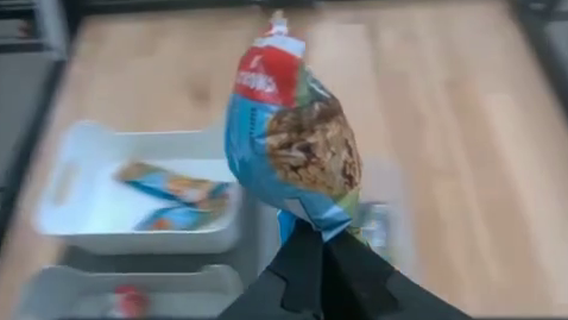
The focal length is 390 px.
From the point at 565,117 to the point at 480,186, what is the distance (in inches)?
6.62

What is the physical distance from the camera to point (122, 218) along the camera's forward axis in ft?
1.50

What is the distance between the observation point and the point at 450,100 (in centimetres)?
53.3

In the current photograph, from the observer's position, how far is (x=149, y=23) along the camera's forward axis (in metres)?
0.66

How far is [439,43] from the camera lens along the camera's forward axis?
59.2 centimetres

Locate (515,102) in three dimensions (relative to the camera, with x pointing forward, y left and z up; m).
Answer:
(0.523, -0.319, 0.078)

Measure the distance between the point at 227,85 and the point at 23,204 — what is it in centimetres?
31.5

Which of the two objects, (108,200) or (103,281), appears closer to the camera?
(103,281)

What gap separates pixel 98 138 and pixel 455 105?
470mm

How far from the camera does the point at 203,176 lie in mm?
469

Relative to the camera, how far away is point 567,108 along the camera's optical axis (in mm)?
507

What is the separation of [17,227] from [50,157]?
10.3cm

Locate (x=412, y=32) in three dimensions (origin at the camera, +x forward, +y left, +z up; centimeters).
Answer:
(60.8, -20.5, 20.1)

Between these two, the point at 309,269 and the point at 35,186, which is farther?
the point at 35,186

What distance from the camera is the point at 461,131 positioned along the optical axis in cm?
50.4

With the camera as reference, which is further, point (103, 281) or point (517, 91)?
point (517, 91)

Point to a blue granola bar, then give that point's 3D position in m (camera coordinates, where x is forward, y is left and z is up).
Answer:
(292,139), at (0.089, -0.002, 0.005)

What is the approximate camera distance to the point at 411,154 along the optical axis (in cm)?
49.1
